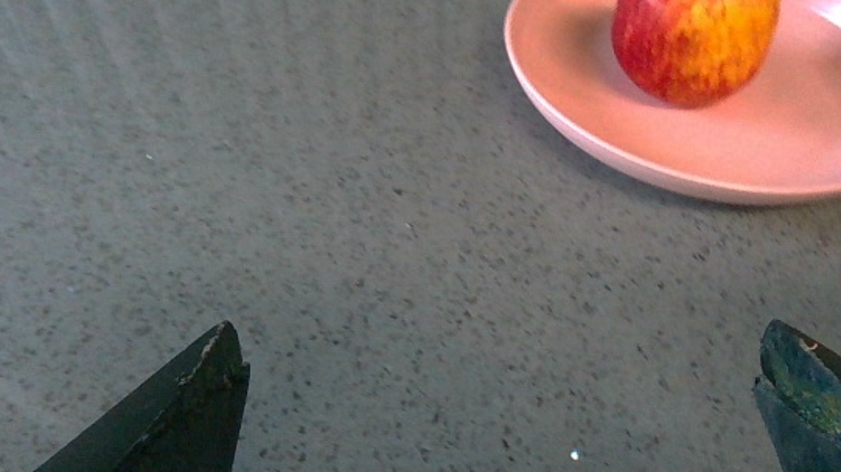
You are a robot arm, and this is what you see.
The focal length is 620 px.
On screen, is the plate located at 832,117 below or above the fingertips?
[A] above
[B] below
A
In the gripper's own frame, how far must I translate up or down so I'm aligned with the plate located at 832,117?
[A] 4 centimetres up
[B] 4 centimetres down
B
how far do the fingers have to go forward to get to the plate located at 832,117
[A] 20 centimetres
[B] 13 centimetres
A
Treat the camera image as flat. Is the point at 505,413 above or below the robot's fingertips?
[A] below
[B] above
A
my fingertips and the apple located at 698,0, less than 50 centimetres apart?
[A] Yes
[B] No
A
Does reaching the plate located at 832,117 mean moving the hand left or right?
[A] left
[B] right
B
